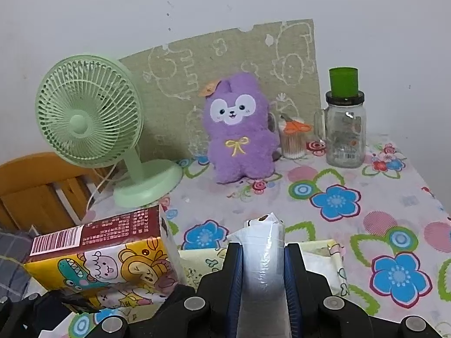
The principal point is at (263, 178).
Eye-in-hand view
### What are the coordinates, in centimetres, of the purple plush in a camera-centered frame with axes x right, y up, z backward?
(-3.9, 8.3, -50.4)

